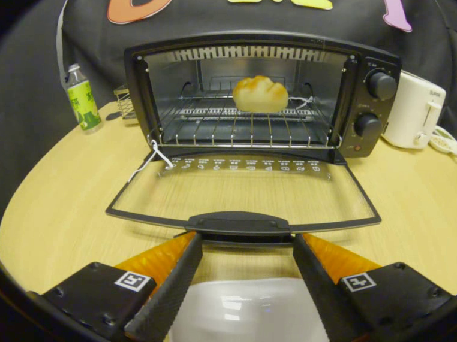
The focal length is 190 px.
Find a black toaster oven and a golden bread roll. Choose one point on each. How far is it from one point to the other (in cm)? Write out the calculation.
Black toaster oven: pixel (372, 95), depth ≈ 18.3 cm
Golden bread roll: pixel (261, 94), depth ≈ 22.1 cm
Difference in the image plane ≈ 13.1 cm
Depth difference = 22.1 - 18.3 = 3.8 cm
Distance = √(difference in the image plane² + depth difference²) = √(13.1² + 3.8²) = 13.6 cm
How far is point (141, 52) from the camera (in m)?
0.160
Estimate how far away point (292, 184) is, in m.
0.233
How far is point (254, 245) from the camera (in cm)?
13.9
